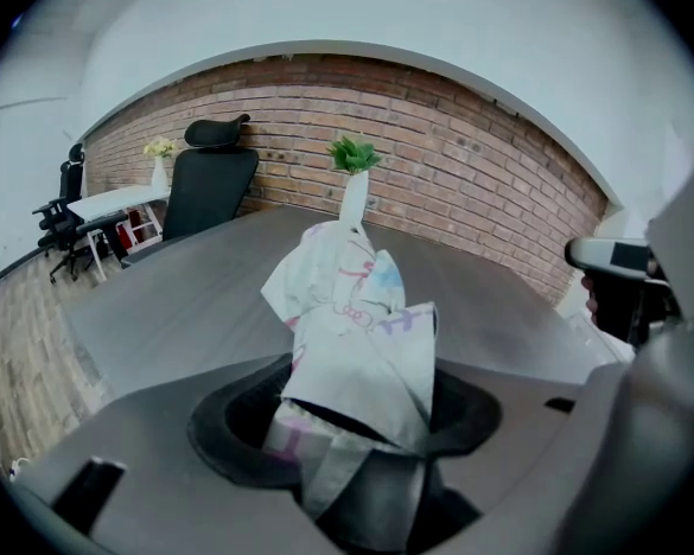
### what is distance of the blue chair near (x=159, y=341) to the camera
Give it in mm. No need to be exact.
no blue chair in view

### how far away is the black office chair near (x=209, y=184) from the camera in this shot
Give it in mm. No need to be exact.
585

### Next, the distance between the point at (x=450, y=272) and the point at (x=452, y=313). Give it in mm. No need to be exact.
225

